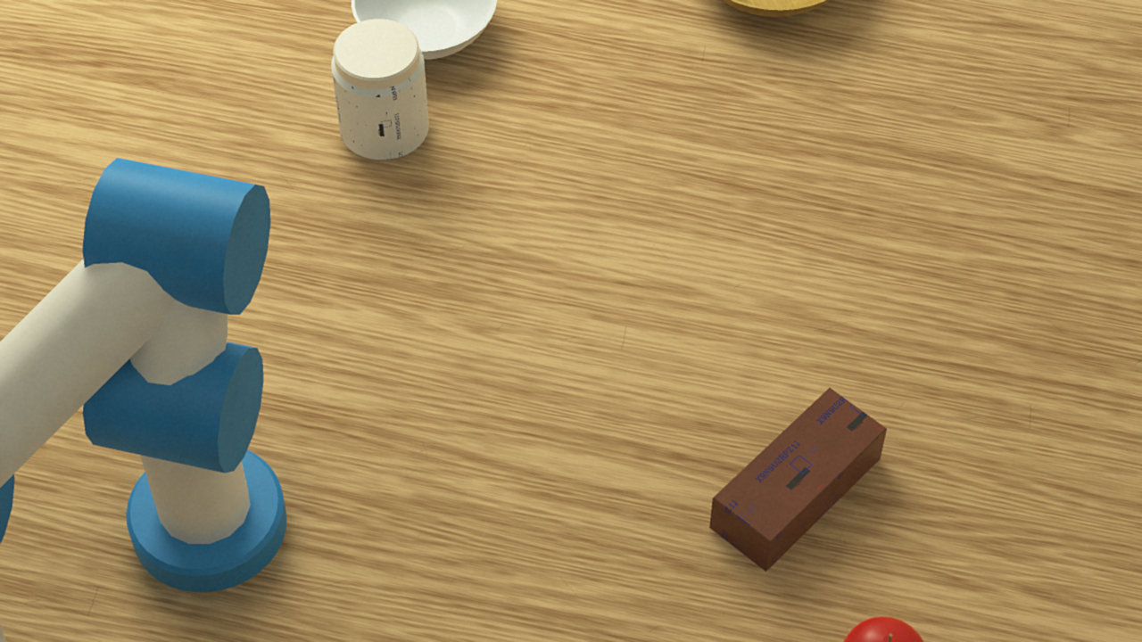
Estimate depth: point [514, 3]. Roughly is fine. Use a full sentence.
From the look of it, point [514, 3] is 2.1 m from the camera.

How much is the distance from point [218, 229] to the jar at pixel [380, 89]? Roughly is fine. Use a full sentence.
Measured in 3D, the distance from point [218, 229] to the jar at pixel [380, 89] is 0.5 m.

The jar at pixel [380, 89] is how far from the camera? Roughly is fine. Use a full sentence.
The jar at pixel [380, 89] is at a depth of 1.9 m.

